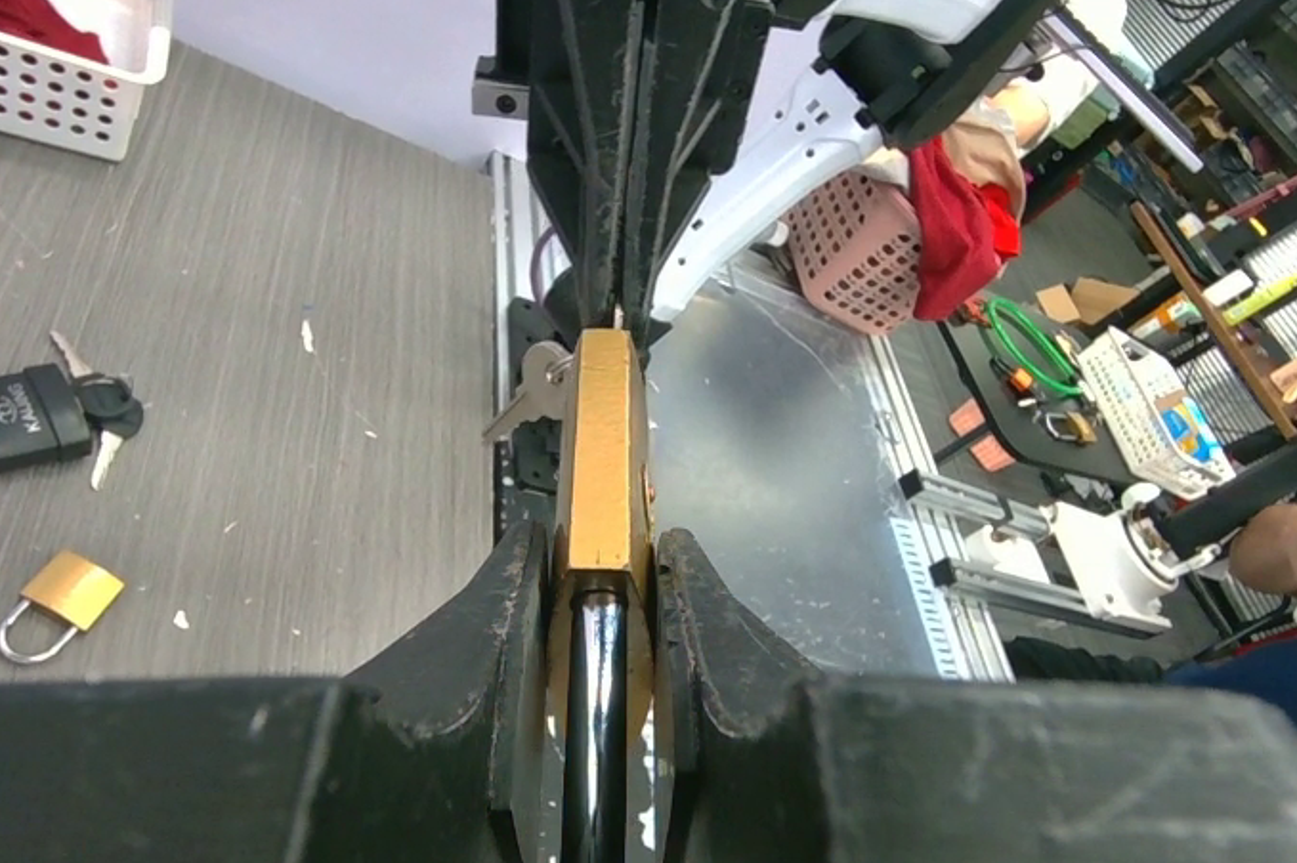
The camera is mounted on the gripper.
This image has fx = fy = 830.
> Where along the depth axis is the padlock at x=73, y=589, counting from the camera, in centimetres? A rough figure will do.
Looks like 42 centimetres.
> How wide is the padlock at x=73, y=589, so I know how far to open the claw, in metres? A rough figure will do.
I'd estimate 0.03 metres.
